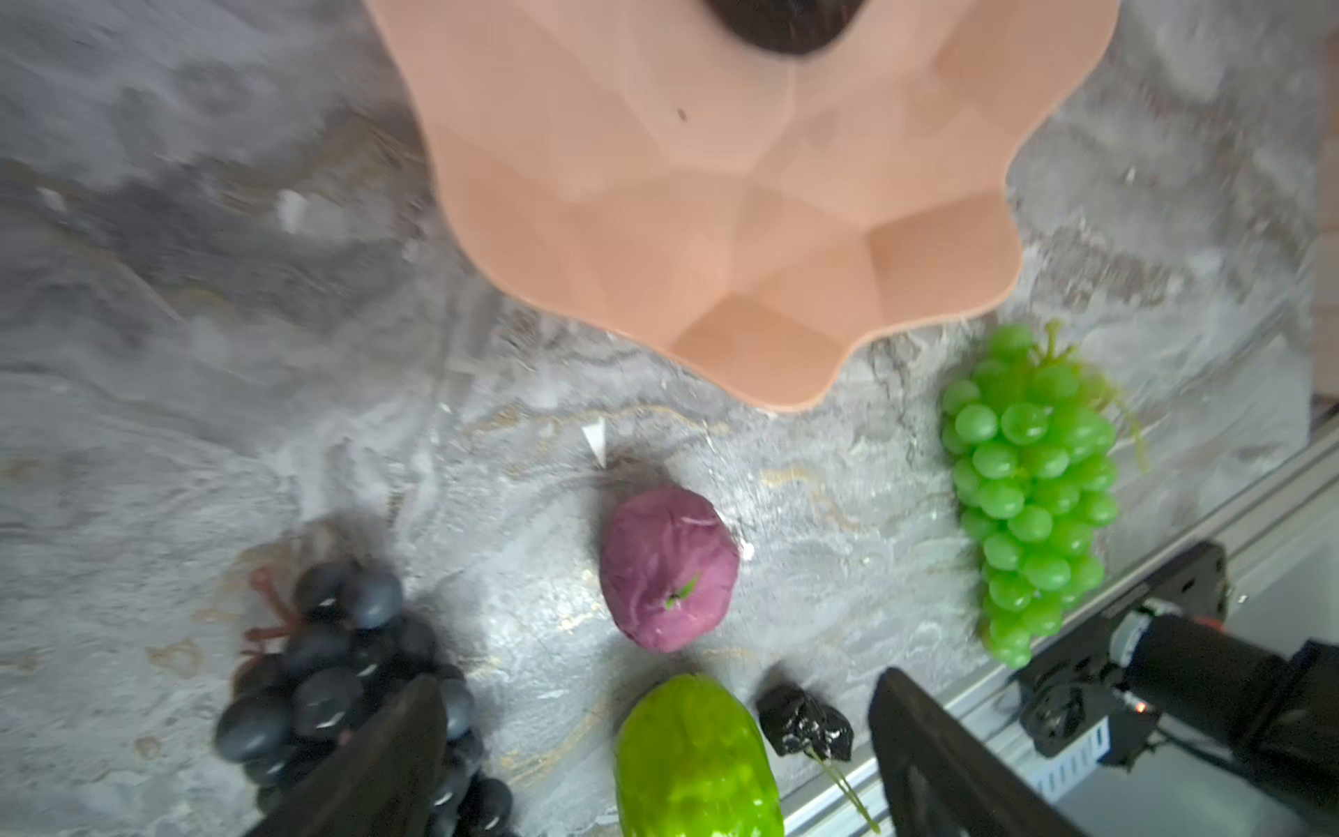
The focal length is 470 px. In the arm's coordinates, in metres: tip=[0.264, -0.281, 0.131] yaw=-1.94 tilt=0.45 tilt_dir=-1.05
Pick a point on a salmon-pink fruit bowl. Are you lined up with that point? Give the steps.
Salmon-pink fruit bowl: at (722, 199)
Going straight down, the gripper lands at: (571, 522)
Offset right in the picture ≈ 0.063 m
Offset up in the picture ≈ 0.128 m
Picture right, in the arm's axes = (cos(yaw), sin(yaw)) = (cos(-1.94), sin(-1.94)) = (-0.361, -0.933)
Picture up, in the arm's axes = (-sin(yaw), cos(yaw)) = (0.933, -0.361)
Move = offset right × picture right + offset up × picture up = 0.063 × (-0.361, -0.933) + 0.128 × (0.933, -0.361) = (0.097, -0.105) m
New position = tip + move = (0.264, -0.281) + (0.097, -0.105) = (0.361, -0.386) m
Distance to move = √(0.097² + (-0.105)²) = 0.143 m
Lined up (within 0.02 m)? 0.143 ≥ 0.02, so no
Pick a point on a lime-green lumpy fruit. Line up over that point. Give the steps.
Lime-green lumpy fruit: at (694, 774)
Going straight down, the gripper lands at: (571, 522)
Offset right in the picture ≈ 0.037 m
Offset up in the picture ≈ -0.079 m
Picture right, in the arm's axes = (cos(yaw), sin(yaw)) = (cos(-1.94), sin(-1.94)) = (-0.361, -0.933)
Picture up, in the arm's axes = (-sin(yaw), cos(yaw)) = (0.933, -0.361)
Move = offset right × picture right + offset up × picture up = 0.037 × (-0.361, -0.933) + (-0.079) × (0.933, -0.361) = (-0.087, -0.006) m
New position = tip + move = (0.264, -0.281) + (-0.087, -0.006) = (0.177, -0.287) m
Distance to move = √((-0.087)² + (-0.006)²) = 0.087 m
Lined up already (within 0.02 m)? 0.087 ≥ 0.02, so no
